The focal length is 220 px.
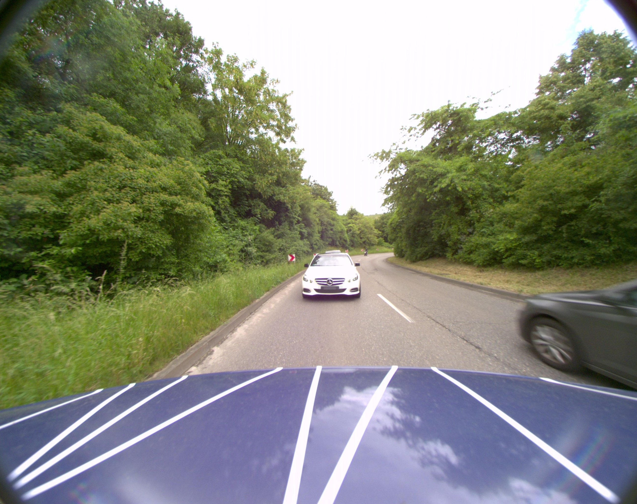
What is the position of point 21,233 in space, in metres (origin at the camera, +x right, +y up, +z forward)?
(-5.07, 0.35, 3.80)

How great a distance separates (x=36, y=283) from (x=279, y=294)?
591 cm

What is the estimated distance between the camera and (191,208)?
19.6 ft

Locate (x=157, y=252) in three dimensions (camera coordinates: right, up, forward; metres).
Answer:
(-3.84, 0.05, 5.28)

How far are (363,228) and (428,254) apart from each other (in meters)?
42.8

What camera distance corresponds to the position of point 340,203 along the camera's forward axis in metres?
64.1

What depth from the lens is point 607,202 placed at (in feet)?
20.4

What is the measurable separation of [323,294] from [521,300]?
18.1ft

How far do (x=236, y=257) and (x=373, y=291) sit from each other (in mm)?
7067

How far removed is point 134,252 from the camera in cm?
519

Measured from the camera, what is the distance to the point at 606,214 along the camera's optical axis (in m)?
6.03

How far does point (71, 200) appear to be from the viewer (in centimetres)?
435

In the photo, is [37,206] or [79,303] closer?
[37,206]

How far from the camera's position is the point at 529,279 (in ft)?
26.9

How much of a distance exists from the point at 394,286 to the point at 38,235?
10.4 meters

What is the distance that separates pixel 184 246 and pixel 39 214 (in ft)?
11.0

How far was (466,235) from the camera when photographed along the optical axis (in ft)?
42.1

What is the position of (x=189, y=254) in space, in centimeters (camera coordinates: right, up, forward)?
(-424, 1, 730)

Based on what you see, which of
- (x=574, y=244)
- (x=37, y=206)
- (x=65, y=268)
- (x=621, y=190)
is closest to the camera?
(x=37, y=206)

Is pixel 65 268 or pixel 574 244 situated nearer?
pixel 65 268

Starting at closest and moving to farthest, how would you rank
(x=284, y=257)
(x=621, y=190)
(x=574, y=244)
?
1. (x=621, y=190)
2. (x=574, y=244)
3. (x=284, y=257)

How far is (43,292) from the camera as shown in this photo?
158 inches

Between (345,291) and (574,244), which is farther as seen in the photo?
(574,244)
